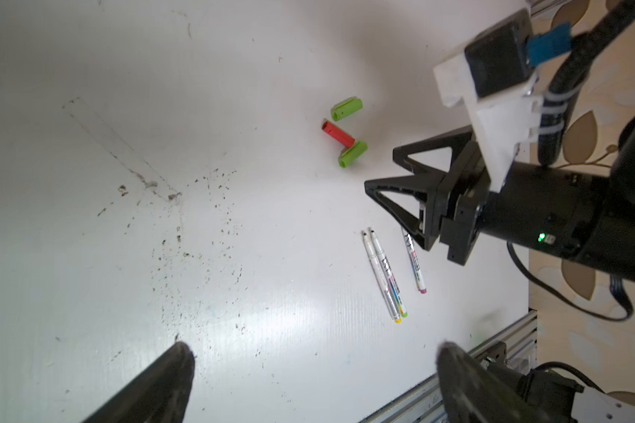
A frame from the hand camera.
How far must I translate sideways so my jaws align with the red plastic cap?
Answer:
30 mm to the right
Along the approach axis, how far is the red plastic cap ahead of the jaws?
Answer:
218 mm
